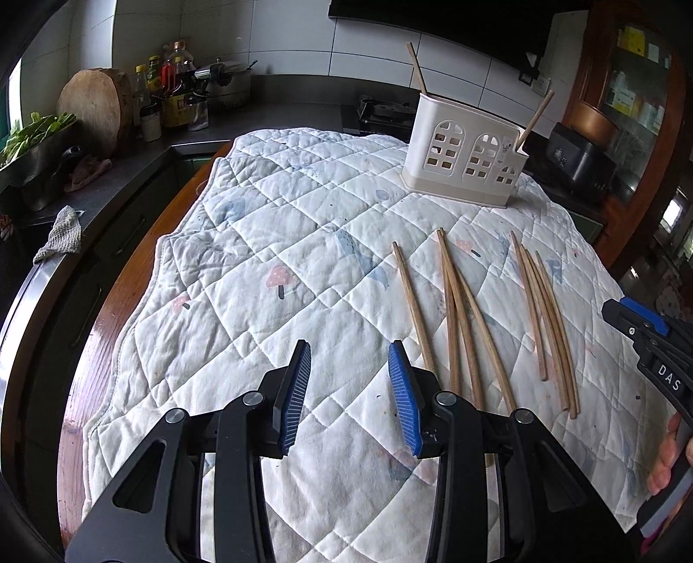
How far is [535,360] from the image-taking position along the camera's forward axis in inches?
7.80

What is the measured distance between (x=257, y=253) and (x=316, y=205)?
10.2 centimetres

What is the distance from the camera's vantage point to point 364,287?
0.766 ft

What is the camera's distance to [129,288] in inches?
8.05

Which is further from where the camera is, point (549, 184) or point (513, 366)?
point (549, 184)

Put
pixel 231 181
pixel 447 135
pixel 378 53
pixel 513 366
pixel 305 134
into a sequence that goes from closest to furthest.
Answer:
pixel 513 366
pixel 447 135
pixel 231 181
pixel 305 134
pixel 378 53

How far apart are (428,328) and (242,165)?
33.6cm

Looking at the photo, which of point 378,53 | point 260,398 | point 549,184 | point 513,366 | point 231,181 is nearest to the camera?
point 260,398

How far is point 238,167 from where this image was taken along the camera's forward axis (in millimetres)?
346

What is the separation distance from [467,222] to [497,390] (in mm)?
240

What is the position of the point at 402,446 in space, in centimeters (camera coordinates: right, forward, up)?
(3.3, 14.4, -10.6)

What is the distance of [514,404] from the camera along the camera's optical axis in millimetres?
163

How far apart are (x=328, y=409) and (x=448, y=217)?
28.6 cm

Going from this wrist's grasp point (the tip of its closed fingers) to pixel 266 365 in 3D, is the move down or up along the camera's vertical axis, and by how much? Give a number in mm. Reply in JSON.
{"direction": "down", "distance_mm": 25}

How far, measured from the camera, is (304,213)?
0.303m

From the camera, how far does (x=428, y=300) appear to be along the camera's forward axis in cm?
23.1

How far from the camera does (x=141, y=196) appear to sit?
0.429 m

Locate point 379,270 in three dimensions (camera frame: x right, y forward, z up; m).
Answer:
(0.028, 0.249, 0.009)

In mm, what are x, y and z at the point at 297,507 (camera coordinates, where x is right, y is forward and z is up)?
(-30, 110, -131)

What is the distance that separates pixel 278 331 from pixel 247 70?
37.53 inches

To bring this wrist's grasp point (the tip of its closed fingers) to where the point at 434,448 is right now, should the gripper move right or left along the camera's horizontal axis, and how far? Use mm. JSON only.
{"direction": "right", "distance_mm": 23}

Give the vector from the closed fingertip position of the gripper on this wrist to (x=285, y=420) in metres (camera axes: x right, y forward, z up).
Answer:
(-0.019, -0.060, -0.007)

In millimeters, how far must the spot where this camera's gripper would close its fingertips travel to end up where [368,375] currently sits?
58

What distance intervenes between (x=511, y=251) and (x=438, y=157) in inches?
6.50

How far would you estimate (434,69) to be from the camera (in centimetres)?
79.3

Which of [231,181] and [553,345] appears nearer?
[553,345]
